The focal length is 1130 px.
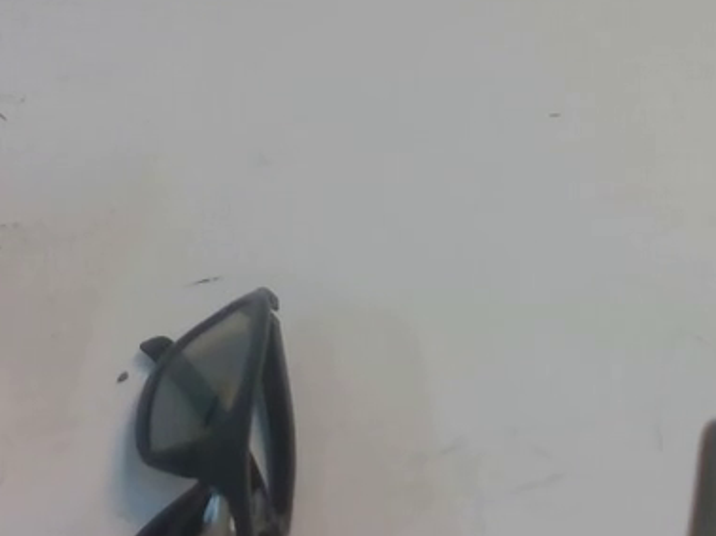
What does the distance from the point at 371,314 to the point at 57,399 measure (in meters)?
0.096

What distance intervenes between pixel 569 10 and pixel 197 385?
0.259m

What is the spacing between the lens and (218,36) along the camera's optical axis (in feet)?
1.627

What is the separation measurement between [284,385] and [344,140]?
0.134 metres

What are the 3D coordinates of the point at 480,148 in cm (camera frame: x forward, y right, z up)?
(40.9, 4.4, 4.3)

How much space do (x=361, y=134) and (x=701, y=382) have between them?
0.166m

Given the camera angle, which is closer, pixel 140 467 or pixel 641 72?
pixel 140 467

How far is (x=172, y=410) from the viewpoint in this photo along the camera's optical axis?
0.302m

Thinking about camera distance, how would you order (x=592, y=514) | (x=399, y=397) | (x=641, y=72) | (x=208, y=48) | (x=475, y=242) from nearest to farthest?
(x=592, y=514) < (x=399, y=397) < (x=475, y=242) < (x=641, y=72) < (x=208, y=48)

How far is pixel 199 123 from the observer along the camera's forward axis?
441mm

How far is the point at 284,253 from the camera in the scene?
37.2 cm

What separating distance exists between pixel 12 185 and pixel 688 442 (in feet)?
0.849

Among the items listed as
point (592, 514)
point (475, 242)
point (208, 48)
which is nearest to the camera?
point (592, 514)

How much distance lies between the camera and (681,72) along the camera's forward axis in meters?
0.433

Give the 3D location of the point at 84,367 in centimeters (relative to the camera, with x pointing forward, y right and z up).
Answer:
(34.1, -8.3, -3.0)

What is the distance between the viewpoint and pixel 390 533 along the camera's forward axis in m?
0.282

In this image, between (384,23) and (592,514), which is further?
(384,23)

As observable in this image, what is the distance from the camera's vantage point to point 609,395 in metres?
0.310

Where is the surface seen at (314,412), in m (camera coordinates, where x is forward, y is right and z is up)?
(0.316, -0.012, -0.040)

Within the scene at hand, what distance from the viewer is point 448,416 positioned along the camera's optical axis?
1.017 ft

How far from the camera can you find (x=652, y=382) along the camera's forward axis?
31.2 cm

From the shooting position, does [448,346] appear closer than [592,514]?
No

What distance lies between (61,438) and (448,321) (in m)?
0.117
